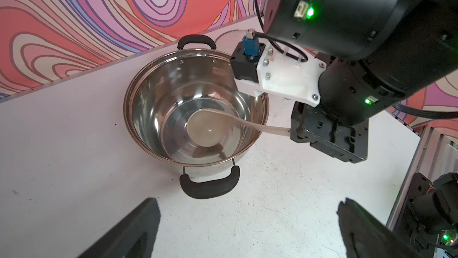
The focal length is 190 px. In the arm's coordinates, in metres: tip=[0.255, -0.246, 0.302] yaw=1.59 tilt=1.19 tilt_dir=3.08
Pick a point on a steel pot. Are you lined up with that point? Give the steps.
Steel pot: pixel (153, 101)
Where the gripper would land, going straight down: (218, 257)
Offset right in the image ~ -0.157 m
Offset up in the image ~ 0.227 m
Image right, in the arm's axes = (cos(yaw), sin(yaw)) = (cos(1.59), sin(1.59)) = (-0.019, 1.000)
Image up, in the arm's axes = (-sin(yaw), cos(yaw)) = (-1.000, -0.019)
Move = offset right * image right + offset up * image up = -0.157 * (-0.019, 1.000) + 0.227 * (-1.000, -0.019) = (-0.224, -0.161) m
Goal = tip + move = (0.255, -0.246) + (-0.224, -0.161) = (0.031, -0.407) m
Distance to move = sqrt((-0.224)**2 + (-0.161)**2) = 0.276 m
Lined up (within 0.02 m)? 0.276 >= 0.02, so no
